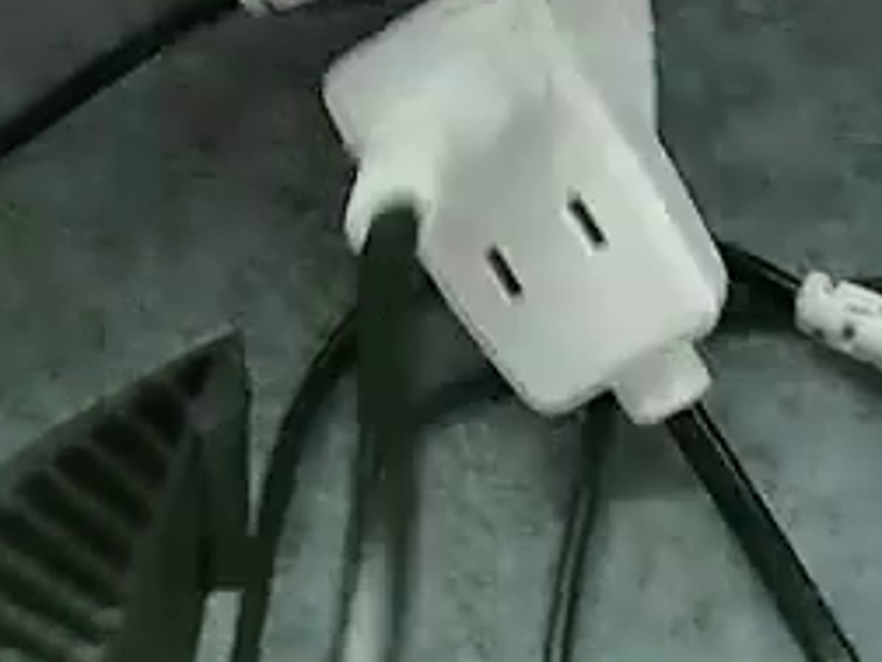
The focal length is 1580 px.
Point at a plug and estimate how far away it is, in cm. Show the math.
Position in the image: (565, 246)
Endpoints: (387, 34), (667, 410)
Apparent size = √((667 - 387)² + (410 - 34)²) = 469 px
Actual size ≈ 5.7 cm
Depth = focal length · actual size / apparent size = 1580 · 5.7 / 469 = 19.2 cm
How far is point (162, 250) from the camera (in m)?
0.240
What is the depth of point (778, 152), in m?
0.228
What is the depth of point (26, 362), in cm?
23.7
